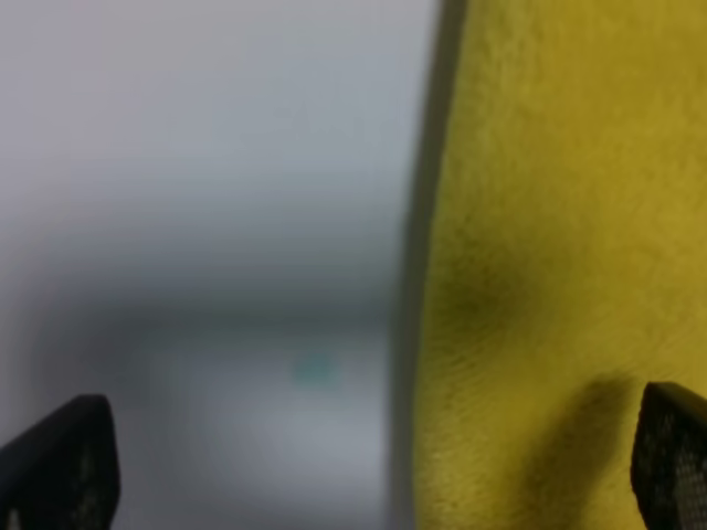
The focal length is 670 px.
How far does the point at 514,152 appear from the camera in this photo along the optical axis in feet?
0.37

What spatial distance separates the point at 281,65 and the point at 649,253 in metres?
0.07

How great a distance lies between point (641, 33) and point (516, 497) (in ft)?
0.30

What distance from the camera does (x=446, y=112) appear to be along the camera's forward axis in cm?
11.3

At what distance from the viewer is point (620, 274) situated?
12.4 cm

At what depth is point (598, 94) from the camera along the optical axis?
0.11 metres

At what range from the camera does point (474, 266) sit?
12.0cm

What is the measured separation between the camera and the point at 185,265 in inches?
4.72

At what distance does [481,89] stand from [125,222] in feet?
0.21

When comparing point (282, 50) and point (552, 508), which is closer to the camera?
point (282, 50)

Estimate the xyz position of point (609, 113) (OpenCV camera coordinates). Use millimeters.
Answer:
(42, -25, 112)

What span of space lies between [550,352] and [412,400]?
0.03m

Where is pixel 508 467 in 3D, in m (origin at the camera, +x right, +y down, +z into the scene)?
(0.031, 0.042, 0.139)

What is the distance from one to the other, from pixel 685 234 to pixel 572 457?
0.05m

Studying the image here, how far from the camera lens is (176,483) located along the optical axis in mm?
141

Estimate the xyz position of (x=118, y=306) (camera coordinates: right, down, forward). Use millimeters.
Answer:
(-43, 8, 123)

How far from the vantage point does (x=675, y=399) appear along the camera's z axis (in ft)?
0.33

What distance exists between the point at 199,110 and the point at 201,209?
0.02m

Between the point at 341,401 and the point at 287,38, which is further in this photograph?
the point at 341,401

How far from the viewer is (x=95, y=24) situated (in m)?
0.10
